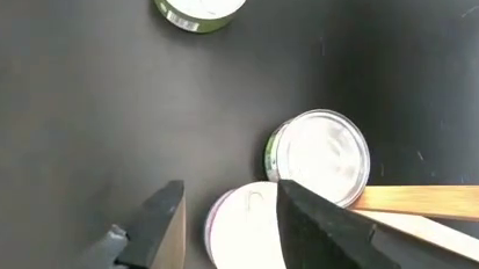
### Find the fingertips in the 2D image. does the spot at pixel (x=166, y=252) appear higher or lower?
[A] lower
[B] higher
A

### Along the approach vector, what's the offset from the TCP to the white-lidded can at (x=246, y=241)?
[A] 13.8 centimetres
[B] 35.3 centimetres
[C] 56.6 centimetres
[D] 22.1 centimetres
A

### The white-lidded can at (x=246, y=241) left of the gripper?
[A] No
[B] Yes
A

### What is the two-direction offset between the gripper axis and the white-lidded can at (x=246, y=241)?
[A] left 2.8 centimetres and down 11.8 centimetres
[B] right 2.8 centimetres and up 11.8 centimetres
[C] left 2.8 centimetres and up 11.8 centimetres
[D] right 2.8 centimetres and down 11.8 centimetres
D

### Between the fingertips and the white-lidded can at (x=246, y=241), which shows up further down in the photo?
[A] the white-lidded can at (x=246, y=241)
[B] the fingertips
A

